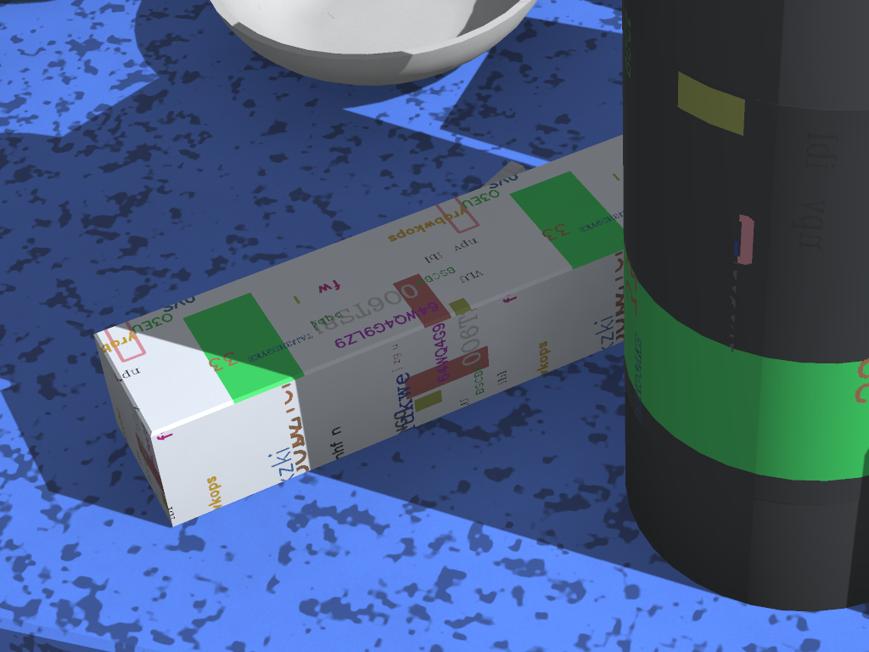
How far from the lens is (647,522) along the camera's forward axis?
1.636 ft

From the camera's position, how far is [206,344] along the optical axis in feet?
1.692

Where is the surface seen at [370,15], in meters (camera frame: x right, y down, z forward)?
(-0.022, -0.108, 0.679)

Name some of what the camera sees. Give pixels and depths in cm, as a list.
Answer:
- box [372, 334]: 51.4 cm

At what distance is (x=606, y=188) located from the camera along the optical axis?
551 millimetres

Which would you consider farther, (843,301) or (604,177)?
(604,177)

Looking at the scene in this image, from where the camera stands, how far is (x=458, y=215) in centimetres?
54.7

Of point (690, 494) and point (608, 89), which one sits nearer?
point (690, 494)

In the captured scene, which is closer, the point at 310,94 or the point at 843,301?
the point at 843,301

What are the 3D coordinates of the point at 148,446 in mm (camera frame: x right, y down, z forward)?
(-74, 31, 503)

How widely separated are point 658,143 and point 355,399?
14.2 cm

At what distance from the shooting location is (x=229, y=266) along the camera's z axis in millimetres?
593

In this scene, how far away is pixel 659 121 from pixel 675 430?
0.088 meters

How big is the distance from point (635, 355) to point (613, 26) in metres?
0.232

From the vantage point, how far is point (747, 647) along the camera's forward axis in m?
0.476

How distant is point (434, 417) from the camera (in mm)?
539

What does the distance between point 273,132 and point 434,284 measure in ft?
0.447

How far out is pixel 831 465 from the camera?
446 millimetres
